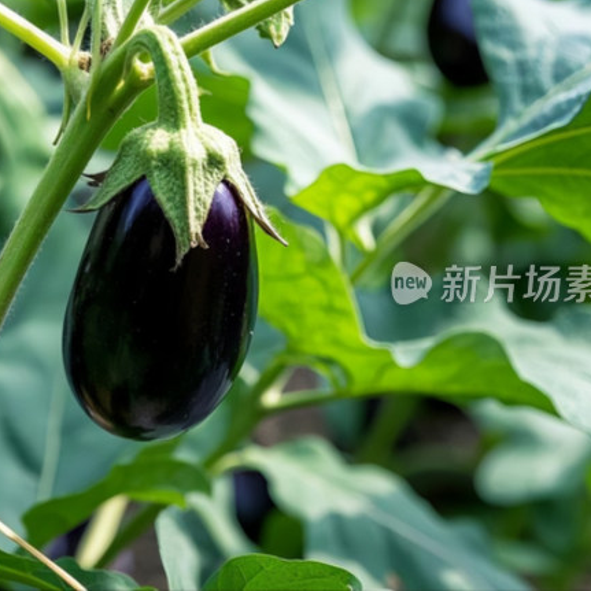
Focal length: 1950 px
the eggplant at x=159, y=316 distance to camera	31.1in
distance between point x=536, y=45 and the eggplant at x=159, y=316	15.1in
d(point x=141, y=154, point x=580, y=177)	11.5in
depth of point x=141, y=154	30.5in
